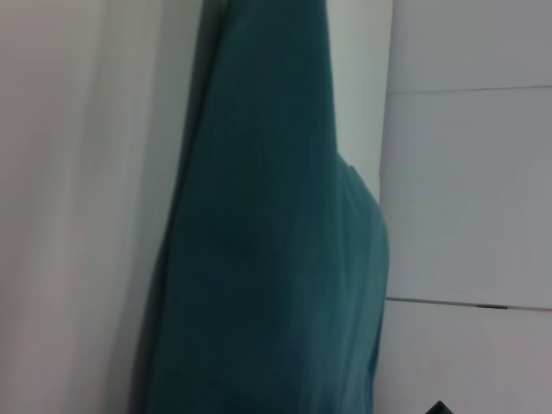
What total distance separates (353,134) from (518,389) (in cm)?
47.5

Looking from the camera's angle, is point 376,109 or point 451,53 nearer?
point 376,109

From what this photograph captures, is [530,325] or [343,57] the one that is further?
[530,325]

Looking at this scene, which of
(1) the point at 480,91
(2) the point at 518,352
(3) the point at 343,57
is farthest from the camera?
(1) the point at 480,91

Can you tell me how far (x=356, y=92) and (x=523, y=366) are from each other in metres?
0.483

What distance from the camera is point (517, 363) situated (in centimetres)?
76.6

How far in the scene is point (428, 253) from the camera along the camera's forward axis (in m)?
0.852

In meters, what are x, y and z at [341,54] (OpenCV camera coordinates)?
(0.062, -0.138, 0.465)

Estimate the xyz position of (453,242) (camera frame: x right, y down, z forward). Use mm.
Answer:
(293, 52, 847)

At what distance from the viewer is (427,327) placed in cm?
81.5

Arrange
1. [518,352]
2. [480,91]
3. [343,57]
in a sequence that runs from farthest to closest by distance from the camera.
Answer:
1. [480,91]
2. [518,352]
3. [343,57]

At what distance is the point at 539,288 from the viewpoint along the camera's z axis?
0.791 metres

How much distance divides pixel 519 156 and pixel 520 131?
1.81 inches

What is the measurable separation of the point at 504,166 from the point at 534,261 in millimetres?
164

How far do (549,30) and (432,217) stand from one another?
0.398 metres

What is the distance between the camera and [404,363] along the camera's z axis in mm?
806

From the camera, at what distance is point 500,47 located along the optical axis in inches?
36.98

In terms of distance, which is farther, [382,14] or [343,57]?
[382,14]

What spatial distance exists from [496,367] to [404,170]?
34.2cm

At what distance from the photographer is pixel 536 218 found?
0.826 meters

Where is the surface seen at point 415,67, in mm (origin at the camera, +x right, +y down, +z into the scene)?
(266, -263, 971)

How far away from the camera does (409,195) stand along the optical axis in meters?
0.891

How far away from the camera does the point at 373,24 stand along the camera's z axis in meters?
0.720
